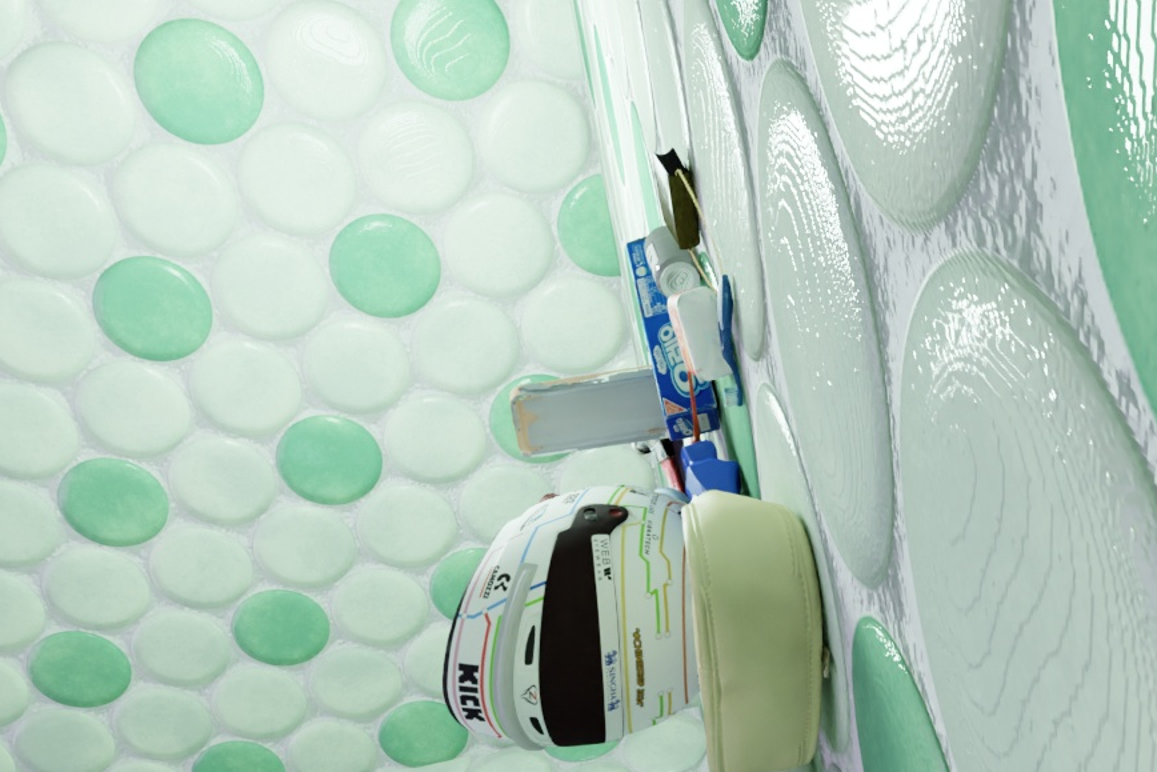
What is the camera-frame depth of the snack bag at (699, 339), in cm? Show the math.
Edge pixels: (690, 288), (715, 381)
Physical size across the line of sight ~ 8.3 cm
Size in the image = sqrt((715 - 690)**2 + (381 - 288)**2) = 96 px
Focal length ~ 1220 px
Distance = focal length * physical size / size in the image = 1220 * 8.3 / 96 = 105.5 cm
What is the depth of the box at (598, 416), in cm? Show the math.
Edge pixels: (512, 421), (660, 401)
Physical size across the line of sight ~ 16.7 cm
Size in the image = sqrt((660 - 512)**2 + (421 - 401)**2) = 149 px
Distance = focal length * physical size / size in the image = 1220 * 16.7 / 149 = 136.7 cm
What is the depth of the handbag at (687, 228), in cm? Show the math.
Edge pixels: (673, 148), (718, 290)
Physical size across the line of sight ~ 12.6 cm
Size in the image = sqrt((718 - 673)**2 + (290 - 148)**2) = 149 px
Distance = focal length * physical size / size in the image = 1220 * 12.6 / 149 = 103.2 cm
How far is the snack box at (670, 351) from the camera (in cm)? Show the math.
Edge pixels: (639, 238), (693, 435)
Physical size across the line of sight ~ 21.6 cm
Size in the image = sqrt((693 - 639)**2 + (435 - 238)**2) = 204 px
Distance = focal length * physical size / size in the image = 1220 * 21.6 / 204 = 129.2 cm
